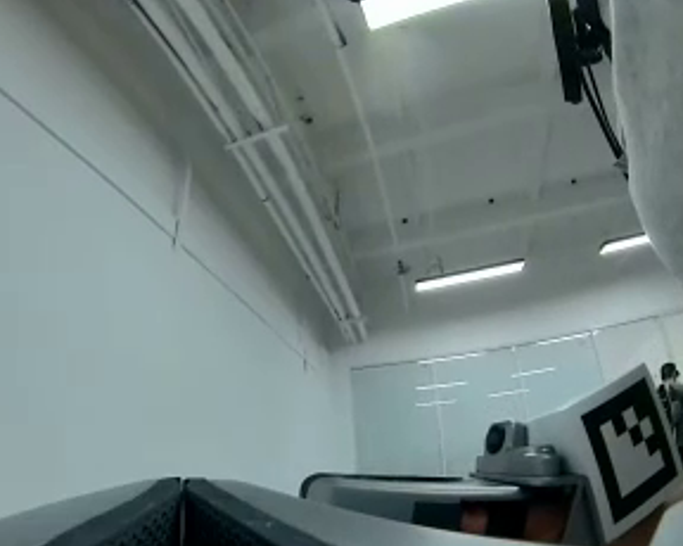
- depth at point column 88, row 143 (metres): 1.1
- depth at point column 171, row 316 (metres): 1.5
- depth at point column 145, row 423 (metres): 1.1
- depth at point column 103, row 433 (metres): 0.9
